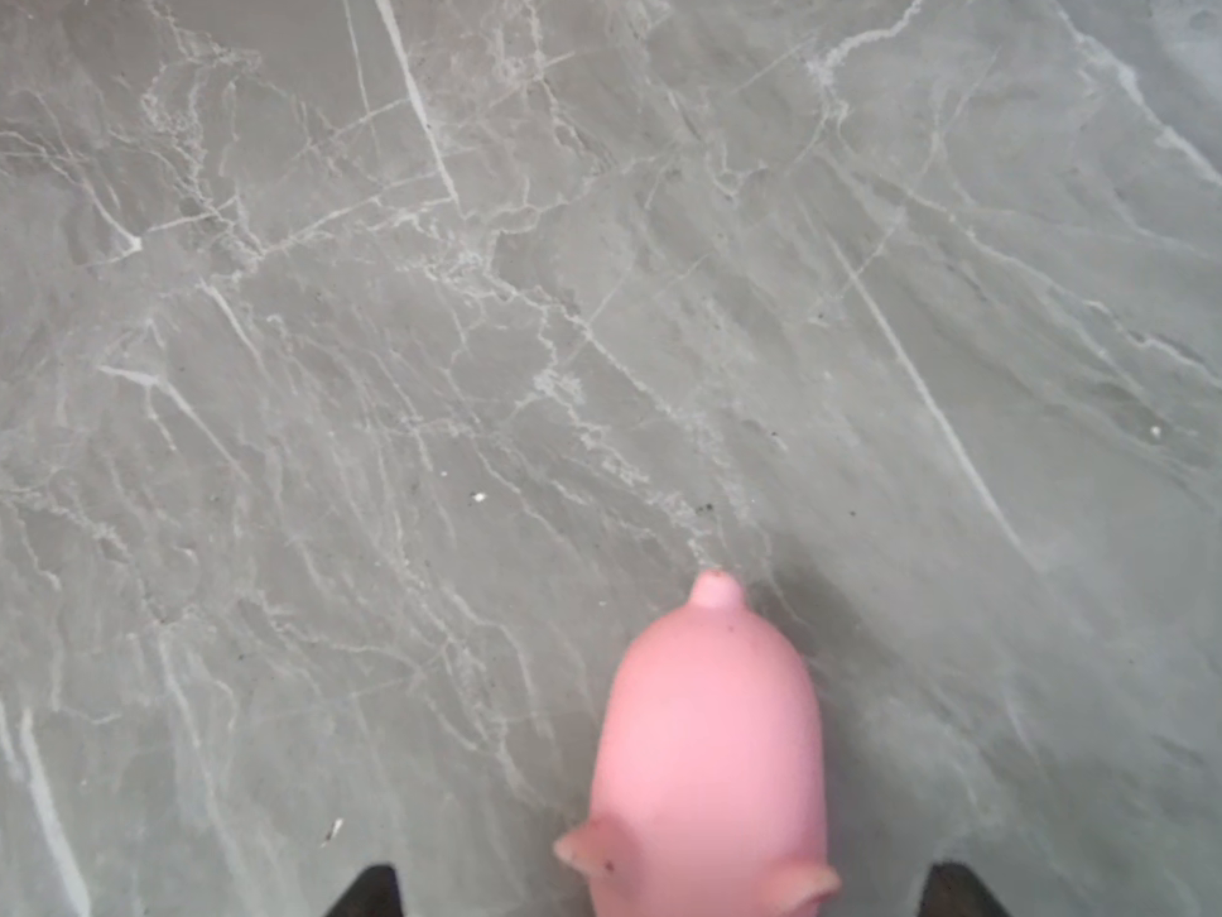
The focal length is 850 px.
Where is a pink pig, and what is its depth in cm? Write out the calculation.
Pixel: (694, 848)
Opposite edges: (597, 760), (826, 842)
Span in the image = sqrt((826 - 597)^2 + (842 - 760)^2) = 243 px
True span ≈ 3.0 cm
Depth = focal length * true span / span in the image = 850 * 3.0 / 243 = 10.5 cm
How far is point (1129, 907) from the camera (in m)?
0.114
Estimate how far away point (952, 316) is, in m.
0.156
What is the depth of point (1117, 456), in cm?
14.1
